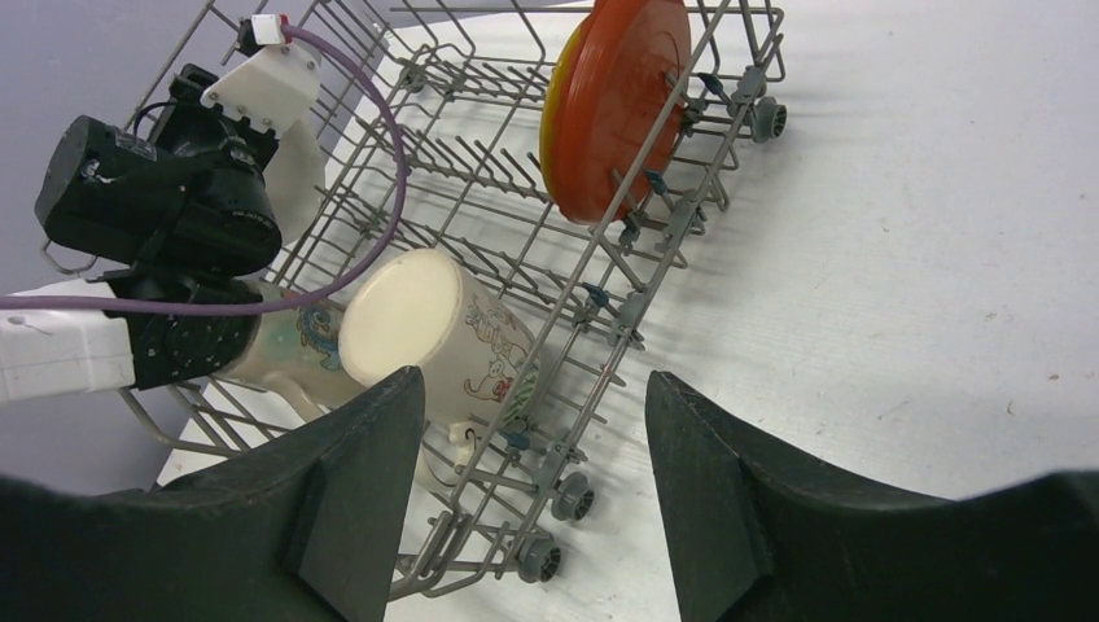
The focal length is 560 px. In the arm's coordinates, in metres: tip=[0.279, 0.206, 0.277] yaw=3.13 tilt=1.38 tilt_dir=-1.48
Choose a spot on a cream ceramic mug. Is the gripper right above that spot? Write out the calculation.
Cream ceramic mug: at (415, 331)
Where the gripper would land: (739, 510)
Error right in the image ≈ -0.153 m
Error up in the image ≈ 0.099 m
Image right, in the arm's axes = (cos(yaw), sin(yaw)) = (cos(3.13), sin(3.13)) = (-1.000, 0.012)
Image up, in the arm's axes = (-sin(yaw), cos(yaw)) = (-0.012, -1.000)
Move = error right × image right + error up × image up = -0.153 × (-1.000, 0.012) + 0.099 × (-0.012, -1.000) = (0.152, -0.101) m
New position = tip + move = (0.279, 0.206) + (0.152, -0.101) = (0.431, 0.105) m
Distance to move = √(0.152² + (-0.101)²) = 0.182 m
Lined up (within 0.02 m)? 0.182 ≥ 0.02, so no
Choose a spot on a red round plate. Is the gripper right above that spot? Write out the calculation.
Red round plate: at (622, 104)
Where the gripper would land: (739, 510)
Error right in the image ≈ -0.005 m
Error up in the image ≈ 0.217 m
Image right, in the arm's axes = (cos(yaw), sin(yaw)) = (cos(3.13), sin(3.13)) = (-1.000, 0.012)
Image up, in the arm's axes = (-sin(yaw), cos(yaw)) = (-0.012, -1.000)
Move = error right × image right + error up × image up = -0.005 × (-1.000, 0.012) + 0.217 × (-0.012, -1.000) = (0.002, -0.217) m
New position = tip + move = (0.279, 0.206) + (0.002, -0.217) = (0.281, -0.011) m
Distance to move = √(0.002² + (-0.217)²) = 0.217 m
Lined up (within 0.02 m)? 0.217 ≥ 0.02, so no
